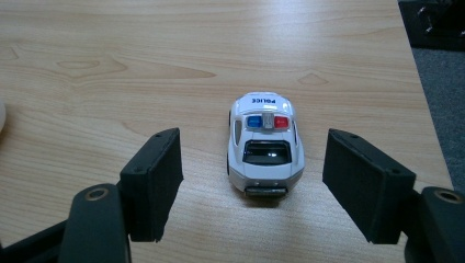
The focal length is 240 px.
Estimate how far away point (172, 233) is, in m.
0.131
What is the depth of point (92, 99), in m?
0.177
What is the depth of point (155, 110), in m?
0.171
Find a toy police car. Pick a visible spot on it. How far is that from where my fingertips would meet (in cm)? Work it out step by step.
Where the fingertips would meet: at (250, 145), depth ≈ 11.2 cm
Toy police car: at (265, 148), depth ≈ 12.0 cm
Ahead = object depth − fingertip depth = 12.0 − 11.2 = 0.8 cm
Right of the fingertips ≈ 0.8 cm
Down from the fingertips ≈ 0.2 cm
Distance = √(ahead² + right² + down²) = √(0.8² + 0.8² + 0.2²) = 1.1 cm
